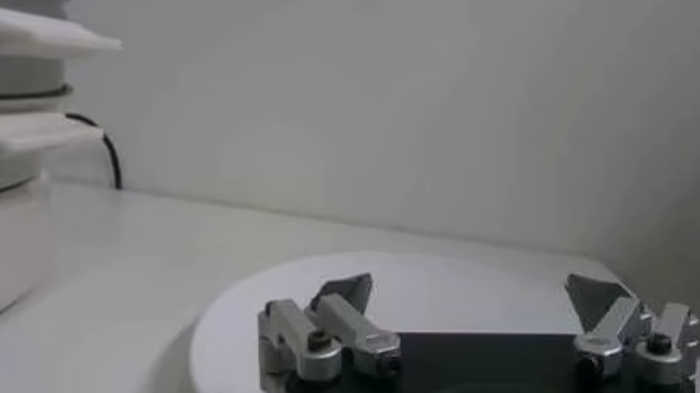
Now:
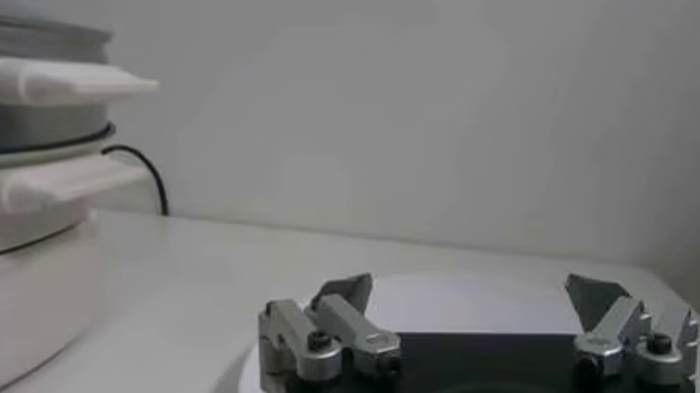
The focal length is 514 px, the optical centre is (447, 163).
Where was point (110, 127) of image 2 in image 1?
[66, 88]
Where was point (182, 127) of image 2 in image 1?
[140, 99]
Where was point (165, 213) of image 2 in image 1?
[118, 187]
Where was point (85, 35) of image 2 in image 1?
out of view
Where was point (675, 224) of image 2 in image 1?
[625, 217]
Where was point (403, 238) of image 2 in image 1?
[362, 221]
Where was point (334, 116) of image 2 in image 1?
[298, 96]
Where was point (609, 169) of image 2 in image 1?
[565, 162]
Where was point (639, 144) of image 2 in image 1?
[595, 139]
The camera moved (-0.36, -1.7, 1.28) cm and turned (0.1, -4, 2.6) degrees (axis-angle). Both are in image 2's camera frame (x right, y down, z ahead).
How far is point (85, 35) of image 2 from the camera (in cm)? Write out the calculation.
Match in image 1: out of view, so can't triangulate
Depth ≈ 32.6 cm
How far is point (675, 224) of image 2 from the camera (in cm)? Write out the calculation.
Match in image 1: (625, 217)
Lens distortion: small
Corrected for the turn = (625, 217) rotated by (-0.1, 4, -2.6) degrees = (669, 210)
Parallax in y = 210 - 224 = -14 px
Pixels from centre = 210 - 163 = 47 px
Depth = (focal length · move down - pixels from centre · move ahead) / parallax = (514 · (-1.7) - 47 · 1.28) / (-14) = (-873.8 - 60.16) / (-14) = -933.96 / (-14) = 66.7 cm
